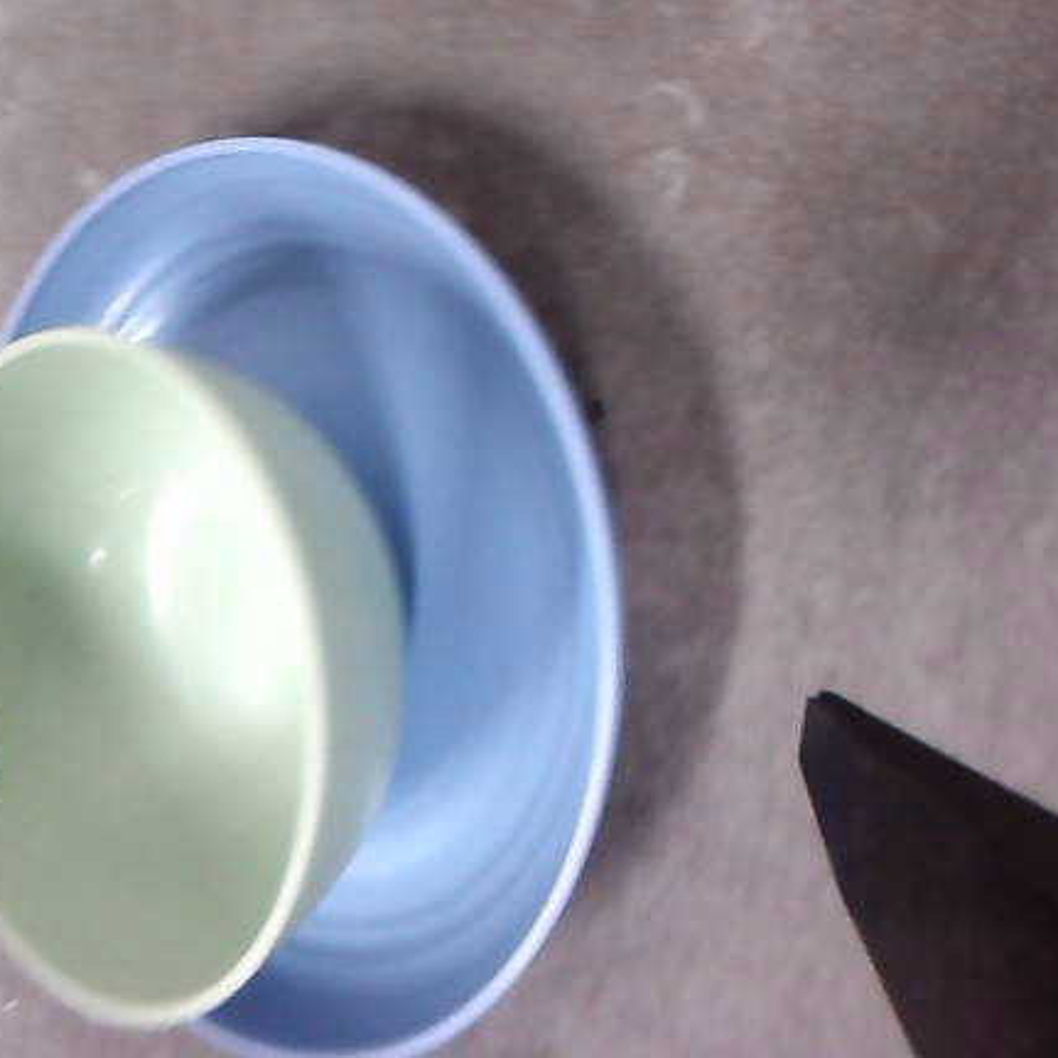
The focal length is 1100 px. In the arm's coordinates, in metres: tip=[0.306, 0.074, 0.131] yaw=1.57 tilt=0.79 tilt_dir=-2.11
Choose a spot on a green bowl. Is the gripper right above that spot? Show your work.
Green bowl: at (143, 565)
Going straight down, the gripper lands at: (767, 636)
Offset right in the image ≈ -0.164 m
Offset up in the image ≈ 0.002 m
Image right, in the arm's axes = (cos(yaw), sin(yaw)) = (cos(1.57), sin(1.57)) = (0.001, 1.000)
Image up, in the arm's axes = (-sin(yaw), cos(yaw)) = (-1.000, 0.001)
Move = offset right × image right + offset up × image up = -0.164 × (0.001, 1.000) + 0.002 × (-1.000, 0.001) = (-0.002, -0.164) m
Target = tip + move = (0.306, 0.074) + (-0.002, -0.164) = (0.304, -0.090) m
Length of the move = √((-0.002)² + (-0.164)²) = 0.164 m
Lined up (within 0.02 m)? 0.164 ≥ 0.02, so no
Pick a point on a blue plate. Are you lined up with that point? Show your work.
Blue plate: at (273, 258)
Going straight down, the gripper lands at: (767, 636)
Offset right in the image ≈ -0.114 m
Offset up in the image ≈ 0.079 m
Image right, in the arm's axes = (cos(yaw), sin(yaw)) = (cos(1.57), sin(1.57)) = (0.001, 1.000)
Image up, in the arm's axes = (-sin(yaw), cos(yaw)) = (-1.000, 0.001)
Move = offset right × image right + offset up × image up = -0.114 × (0.001, 1.000) + 0.079 × (-1.000, 0.001) = (-0.079, -0.114) m
Target = tip + move = (0.306, 0.074) + (-0.079, -0.114) = (0.227, -0.040) m
Length of the move = √((-0.079)² + (-0.114)²) = 0.139 m
Lined up (within 0.02 m)? 0.139 ≥ 0.02, so no
